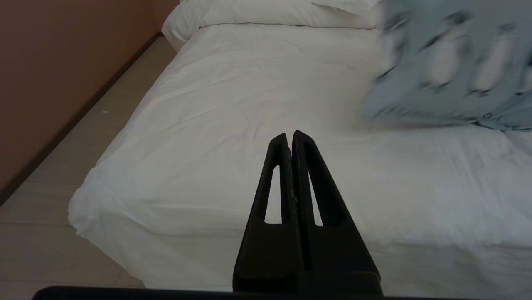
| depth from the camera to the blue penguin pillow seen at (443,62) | 48.5 centimetres |
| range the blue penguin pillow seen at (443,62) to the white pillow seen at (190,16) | 89.8 centimetres |
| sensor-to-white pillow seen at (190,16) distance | 103.0 centimetres |
